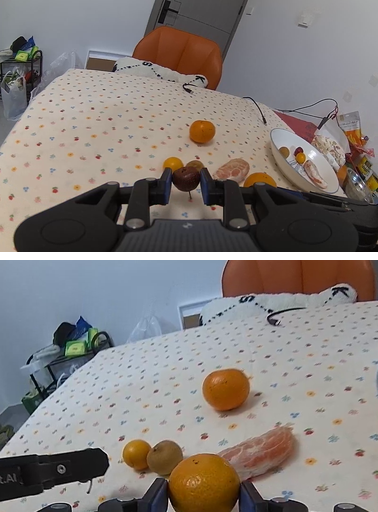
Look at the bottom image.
(1) What's the depth of the orange tangerine at (204, 487) in this frame? Roughly is fine.
Solution: about 5 in
(2) Give me the range from the camera to the small yellow-orange fruit at (136, 454). Roughly is fine.
Solution: about 9 in
(3) Please tell me the depth of the brownish round fruit at (165, 457) as seen from the camera. Roughly is fine.
Solution: about 9 in
(4) The larger tangerine at (225, 389) — depth? Roughly is fine.
Solution: about 11 in
